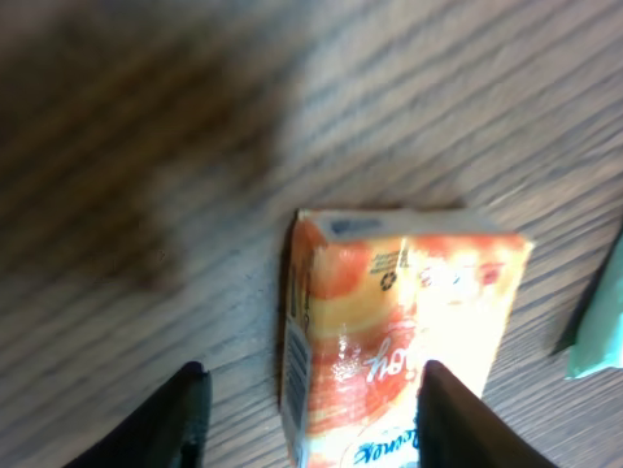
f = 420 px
Question: is the spot at pixel column 493, row 102 nearer to camera compared to the spot at pixel column 69, row 108
Answer: nope

Question: how much behind the spot at pixel column 351, row 355 is the spot at pixel column 579, row 334
Answer: 52 mm

Question: Quick one: the spot at pixel column 21, row 191 nearer the lens than the spot at pixel column 589, row 406?
Answer: yep

Question: The spot at pixel column 453, row 116 — depth?
Answer: 109 mm

Question: How far apart are the spot at pixel column 579, row 334 and the spot at pixel column 69, row 108 in real space, point to point?
Answer: 172 mm

